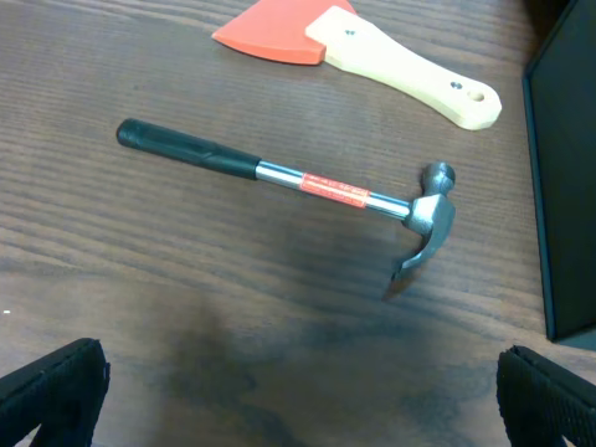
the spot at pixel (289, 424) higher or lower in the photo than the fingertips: lower
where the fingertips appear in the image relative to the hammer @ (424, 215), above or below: below
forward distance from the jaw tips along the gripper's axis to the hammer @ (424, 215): 11 centimetres
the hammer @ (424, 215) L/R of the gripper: right
